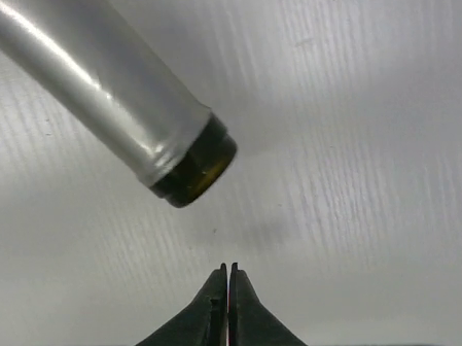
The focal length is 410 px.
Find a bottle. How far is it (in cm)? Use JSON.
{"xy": [56, 25], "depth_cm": 9.6}
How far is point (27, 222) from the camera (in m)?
0.17
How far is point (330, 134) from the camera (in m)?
0.16
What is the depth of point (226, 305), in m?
0.11
